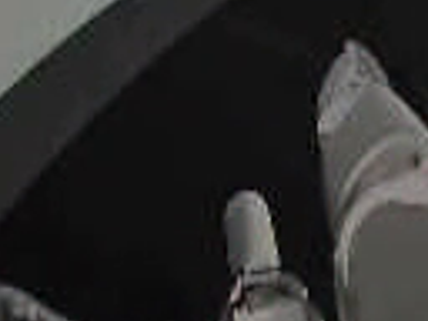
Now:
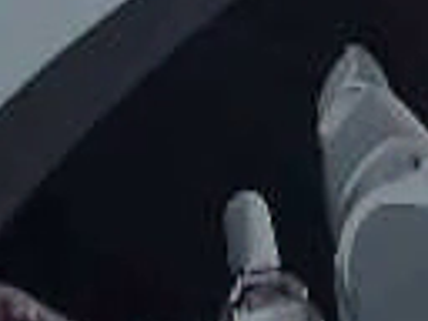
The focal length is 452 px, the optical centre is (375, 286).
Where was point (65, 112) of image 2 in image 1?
[63, 106]
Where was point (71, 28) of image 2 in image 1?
[70, 21]
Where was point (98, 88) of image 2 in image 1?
[96, 82]
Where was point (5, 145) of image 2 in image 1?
[2, 139]
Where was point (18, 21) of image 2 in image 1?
[16, 13]
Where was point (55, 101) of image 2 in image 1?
[53, 96]
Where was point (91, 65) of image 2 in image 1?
[90, 59]
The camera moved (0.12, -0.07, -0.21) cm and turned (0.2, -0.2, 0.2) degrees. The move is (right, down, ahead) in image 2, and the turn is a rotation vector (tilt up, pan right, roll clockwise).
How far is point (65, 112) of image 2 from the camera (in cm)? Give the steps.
Match in image 1: (63, 106)
Lens distortion: too large to triangulate
Estimated depth ≈ 26.3 cm
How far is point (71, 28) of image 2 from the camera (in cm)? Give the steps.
Match in image 1: (70, 21)
Lens distortion: too large to triangulate
Estimated depth ≈ 20.9 cm
